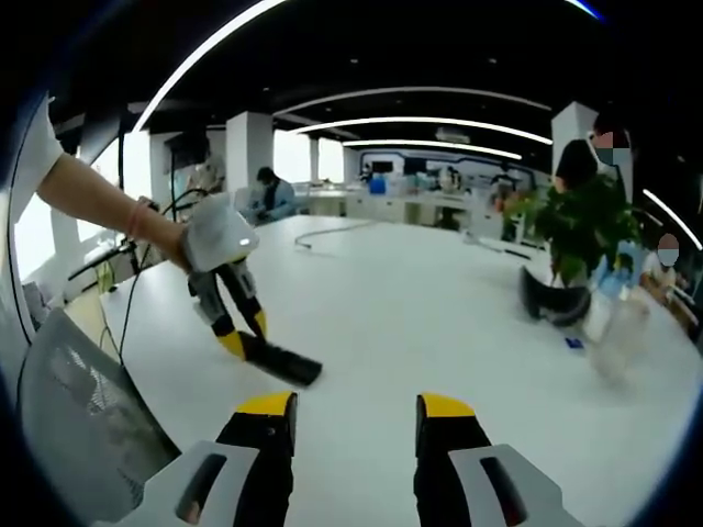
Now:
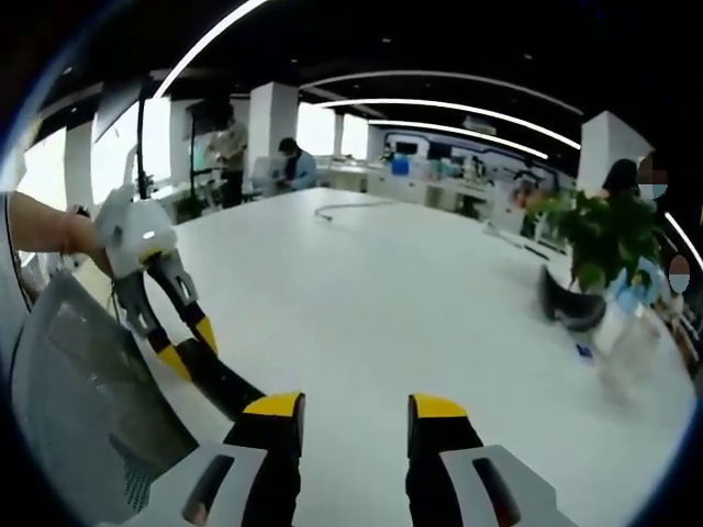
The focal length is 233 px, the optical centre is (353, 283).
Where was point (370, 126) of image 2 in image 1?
[345, 148]
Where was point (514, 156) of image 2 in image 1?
[489, 162]
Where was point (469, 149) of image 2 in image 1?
[444, 161]
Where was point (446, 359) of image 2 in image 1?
[434, 370]
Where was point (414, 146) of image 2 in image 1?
[390, 164]
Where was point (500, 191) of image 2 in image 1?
[477, 198]
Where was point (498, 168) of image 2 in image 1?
[474, 176]
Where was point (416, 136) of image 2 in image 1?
[391, 154]
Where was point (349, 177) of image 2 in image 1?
[328, 202]
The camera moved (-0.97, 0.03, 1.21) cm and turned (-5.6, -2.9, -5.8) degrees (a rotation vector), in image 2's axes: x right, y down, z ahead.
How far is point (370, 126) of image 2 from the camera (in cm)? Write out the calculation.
Same point in image 1: (345, 148)
Lens distortion: too large to triangulate
Depth ≈ 504.2 cm
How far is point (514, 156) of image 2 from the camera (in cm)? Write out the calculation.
Same point in image 1: (489, 162)
Lens distortion: too large to triangulate
Depth ≈ 387.1 cm
